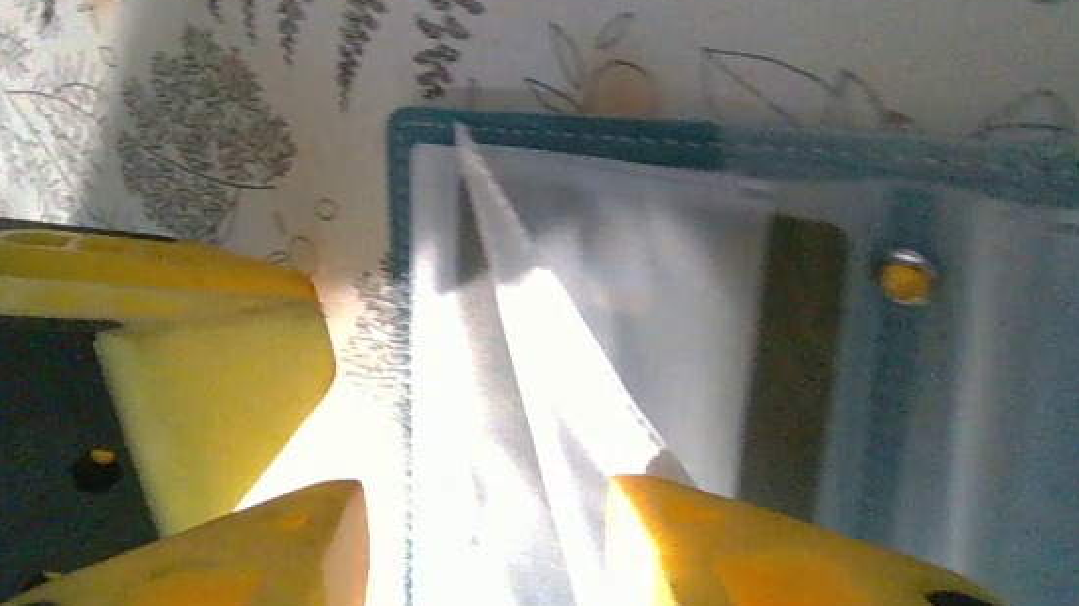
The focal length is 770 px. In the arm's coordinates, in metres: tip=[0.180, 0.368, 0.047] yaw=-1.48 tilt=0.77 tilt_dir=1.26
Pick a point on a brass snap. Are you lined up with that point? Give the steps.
Brass snap: at (908, 275)
Where the gripper would land if lowered vertically: (618, 433)
Gap right in the image ≈ 0.037 m
Gap up in the image ≈ 0.029 m
Image right, in the arm's axes = (cos(yaw), sin(yaw)) = (cos(-1.48), sin(-1.48)) = (0.091, -0.996)
Image up, in the arm's axes = (-sin(yaw), cos(yaw)) = (0.996, 0.091)
Move = gap right · image right + gap up · image up = 0.037 · (0.091, -0.996) + 0.029 · (0.996, 0.091) = (0.032, -0.034) m
Goal = tip + move = (0.180, 0.368) + (0.032, -0.034) = (0.212, 0.334) m
Distance to move = √(0.032² + (-0.034)²) = 0.047 m
Lined up (within 0.02 m)? 0.047 ≥ 0.02, so no
